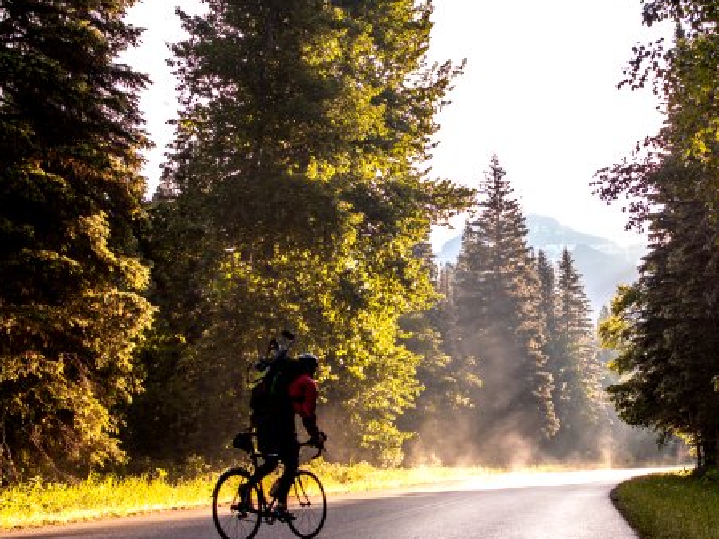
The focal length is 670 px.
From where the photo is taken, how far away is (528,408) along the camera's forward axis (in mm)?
47596

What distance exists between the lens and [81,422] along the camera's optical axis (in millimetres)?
13605

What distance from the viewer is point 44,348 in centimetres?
1318

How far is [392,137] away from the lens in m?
20.2

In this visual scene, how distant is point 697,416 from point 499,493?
5.63 meters

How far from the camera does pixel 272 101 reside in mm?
18883

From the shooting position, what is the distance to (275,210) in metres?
18.2

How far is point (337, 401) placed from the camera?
29095 mm

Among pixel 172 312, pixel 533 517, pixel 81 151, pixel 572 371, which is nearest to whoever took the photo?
pixel 533 517

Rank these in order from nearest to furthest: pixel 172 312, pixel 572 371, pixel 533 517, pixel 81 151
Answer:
pixel 533 517 < pixel 81 151 < pixel 172 312 < pixel 572 371

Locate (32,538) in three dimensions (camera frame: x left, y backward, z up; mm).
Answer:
(3713, -8894, -3142)

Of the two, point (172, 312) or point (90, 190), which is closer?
point (90, 190)

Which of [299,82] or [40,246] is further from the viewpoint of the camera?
[299,82]

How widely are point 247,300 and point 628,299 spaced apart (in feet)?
34.6

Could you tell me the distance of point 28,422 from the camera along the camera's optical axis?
1332 cm

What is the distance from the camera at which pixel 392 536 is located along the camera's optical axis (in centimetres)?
857

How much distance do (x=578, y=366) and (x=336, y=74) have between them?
47645mm

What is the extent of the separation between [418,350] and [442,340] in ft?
17.1

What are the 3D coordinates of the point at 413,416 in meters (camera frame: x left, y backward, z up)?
(-3.79, -43.89, -9.50)

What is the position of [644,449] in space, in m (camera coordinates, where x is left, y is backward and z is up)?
(-30.93, -68.58, -19.60)

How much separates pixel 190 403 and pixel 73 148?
10.0 m

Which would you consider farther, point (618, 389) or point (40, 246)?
point (618, 389)

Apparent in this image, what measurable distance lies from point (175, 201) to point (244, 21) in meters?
5.41
